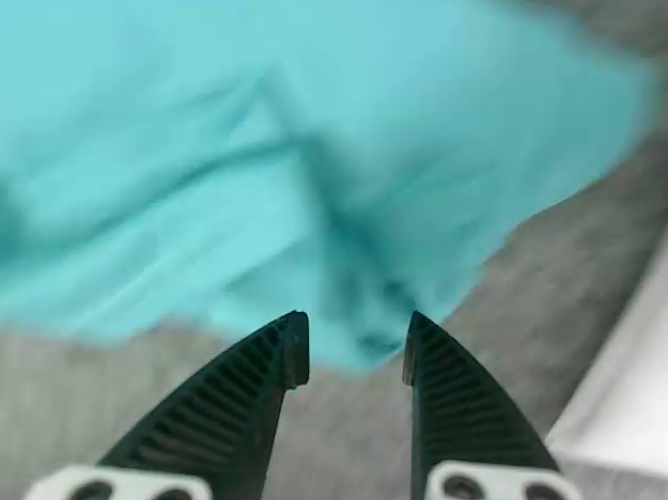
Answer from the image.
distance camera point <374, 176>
It's 0.139 m away.
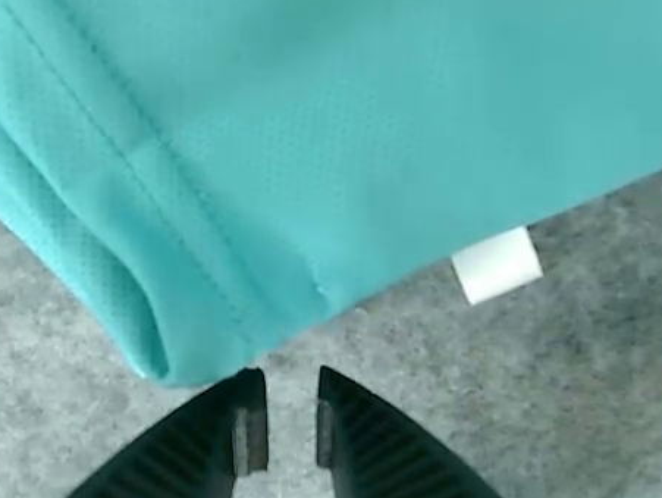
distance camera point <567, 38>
It's 0.110 m away.
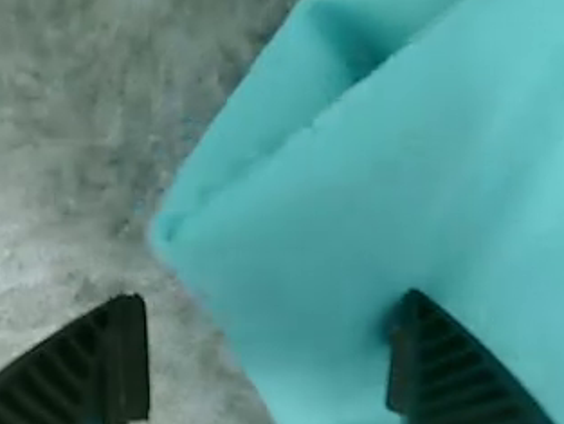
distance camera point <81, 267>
It's 0.147 m away.
